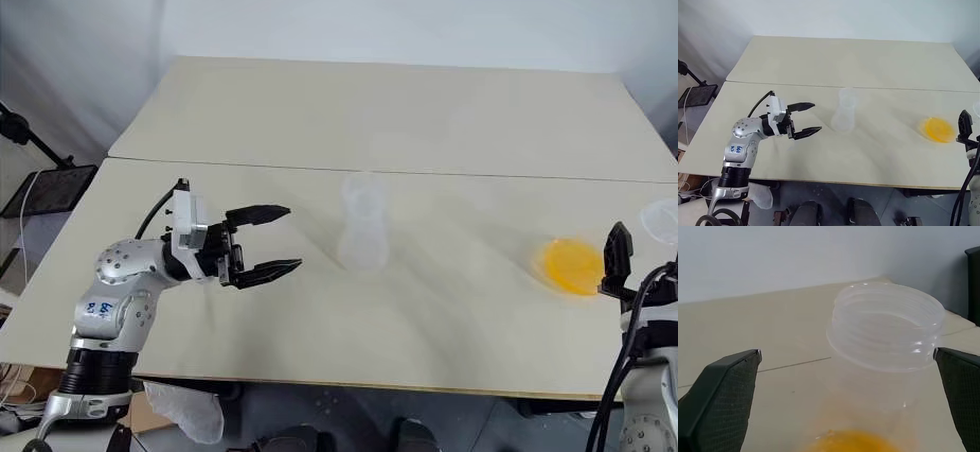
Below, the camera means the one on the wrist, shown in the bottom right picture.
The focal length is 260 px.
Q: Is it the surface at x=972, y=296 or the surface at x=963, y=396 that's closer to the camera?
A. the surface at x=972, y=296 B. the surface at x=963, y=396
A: B.
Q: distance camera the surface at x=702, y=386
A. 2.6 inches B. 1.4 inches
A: A.
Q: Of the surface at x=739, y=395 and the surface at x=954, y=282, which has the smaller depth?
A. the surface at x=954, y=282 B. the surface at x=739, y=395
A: B.
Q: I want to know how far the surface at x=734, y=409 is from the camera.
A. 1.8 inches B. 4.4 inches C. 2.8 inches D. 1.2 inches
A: C.
